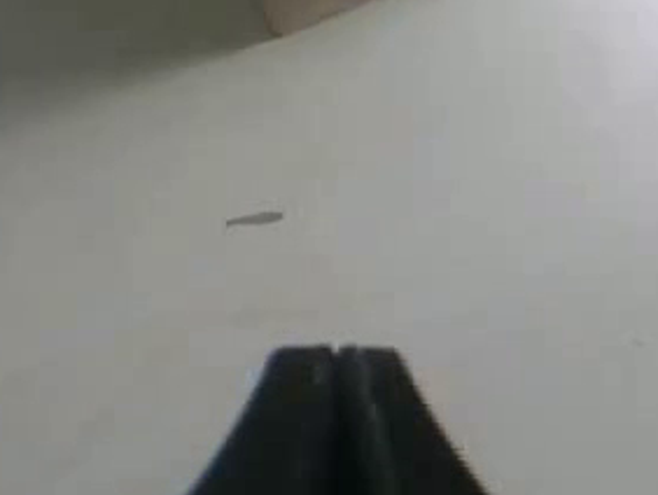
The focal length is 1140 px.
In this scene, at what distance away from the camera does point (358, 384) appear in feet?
0.35

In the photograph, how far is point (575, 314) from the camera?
287 mm

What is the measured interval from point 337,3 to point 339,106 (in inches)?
1.02

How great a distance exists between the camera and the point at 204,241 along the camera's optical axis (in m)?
0.25

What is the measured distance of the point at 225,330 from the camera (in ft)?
0.81

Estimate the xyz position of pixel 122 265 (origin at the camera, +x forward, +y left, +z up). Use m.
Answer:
(0.241, 0.043, -0.003)

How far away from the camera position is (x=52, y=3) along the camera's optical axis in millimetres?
243

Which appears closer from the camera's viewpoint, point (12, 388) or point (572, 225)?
point (12, 388)

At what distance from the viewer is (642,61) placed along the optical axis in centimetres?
31.0

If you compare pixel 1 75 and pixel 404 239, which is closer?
pixel 1 75

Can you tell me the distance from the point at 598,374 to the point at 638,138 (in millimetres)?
64

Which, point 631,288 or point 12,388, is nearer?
point 12,388

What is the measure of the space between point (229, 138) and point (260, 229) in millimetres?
21

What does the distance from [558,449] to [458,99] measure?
0.09 metres

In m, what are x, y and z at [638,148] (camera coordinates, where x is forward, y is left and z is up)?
(0.304, -0.082, 0.026)

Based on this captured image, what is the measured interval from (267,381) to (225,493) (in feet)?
0.07

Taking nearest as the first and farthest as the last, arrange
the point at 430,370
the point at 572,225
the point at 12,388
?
the point at 12,388 → the point at 430,370 → the point at 572,225

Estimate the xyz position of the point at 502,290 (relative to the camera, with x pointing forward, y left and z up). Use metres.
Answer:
(0.279, -0.042, -0.010)

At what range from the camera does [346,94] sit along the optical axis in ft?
0.89

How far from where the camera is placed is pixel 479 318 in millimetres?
275

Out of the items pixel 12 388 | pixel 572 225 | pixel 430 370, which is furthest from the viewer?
pixel 572 225

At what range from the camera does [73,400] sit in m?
0.23

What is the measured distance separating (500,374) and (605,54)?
0.305 feet
